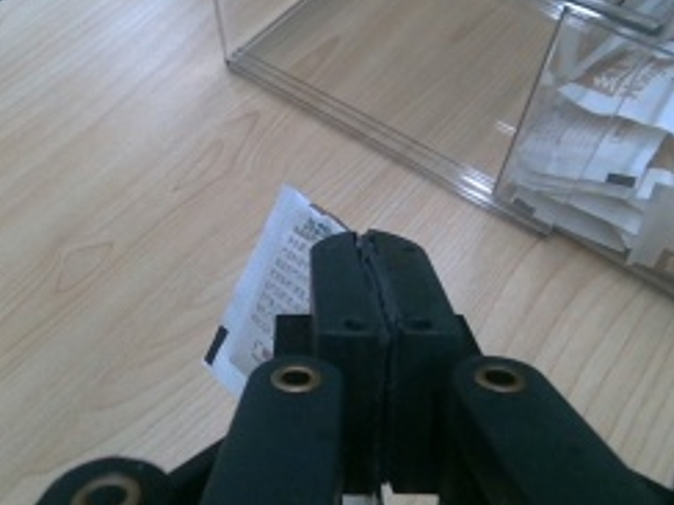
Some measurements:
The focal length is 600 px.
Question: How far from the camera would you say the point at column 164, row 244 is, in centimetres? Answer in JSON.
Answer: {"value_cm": 26.0}

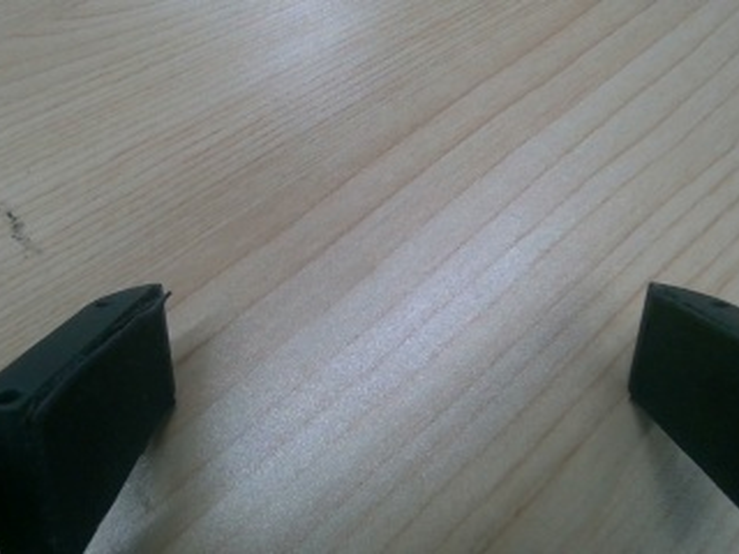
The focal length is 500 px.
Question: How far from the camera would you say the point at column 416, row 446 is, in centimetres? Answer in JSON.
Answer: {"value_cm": 9.6}

